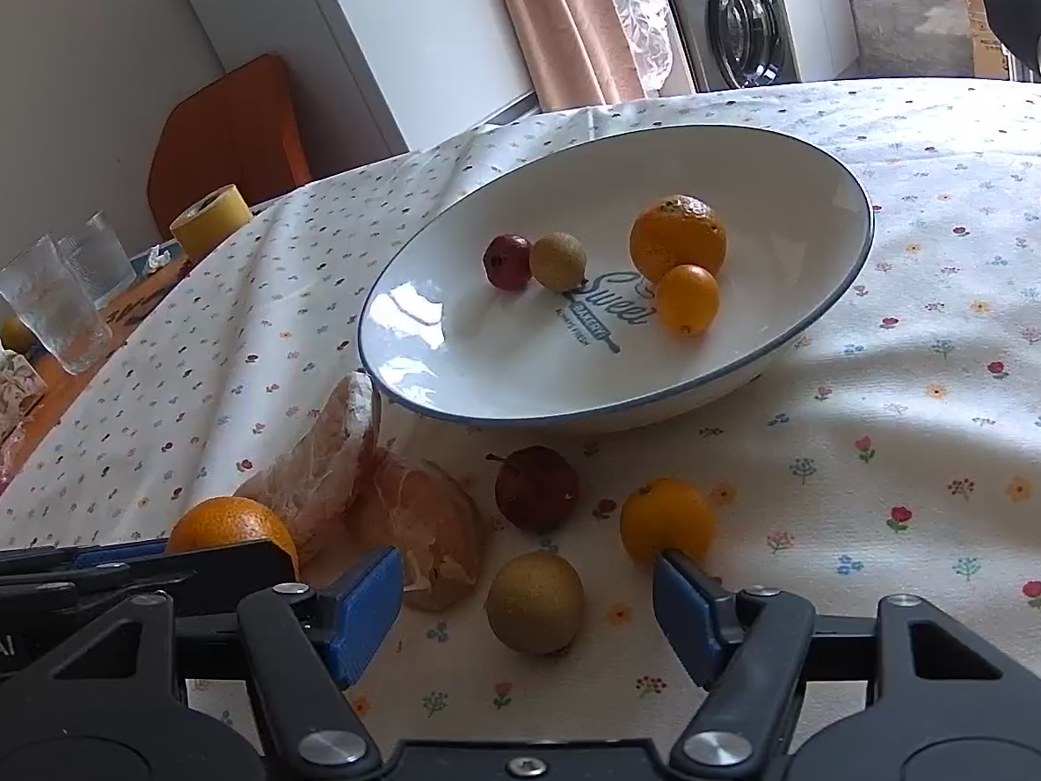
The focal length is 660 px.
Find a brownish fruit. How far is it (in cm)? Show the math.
Pixel: (534, 604)
Opposite edges: (535, 551), (535, 653)
Size in the image = 653 − 551 = 102 px
True size ≈ 2.7 cm
Distance from the camera = focal length × true size ÷ size in the image = 660 × 2.7 ÷ 102 = 17.5 cm
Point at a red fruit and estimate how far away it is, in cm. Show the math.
Pixel: (509, 255)
Opposite edges: (506, 234), (507, 290)
Size in the image = √((507 − 506)² + (290 − 234)²) = 56 px
True size ≈ 2.6 cm
Distance from the camera = focal length × true size ÷ size in the image = 660 × 2.6 ÷ 56 = 30.6 cm
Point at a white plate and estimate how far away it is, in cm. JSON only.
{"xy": [451, 346], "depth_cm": 28.1}
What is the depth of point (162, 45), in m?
1.137
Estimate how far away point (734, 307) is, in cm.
24.1
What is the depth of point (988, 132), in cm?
28.3
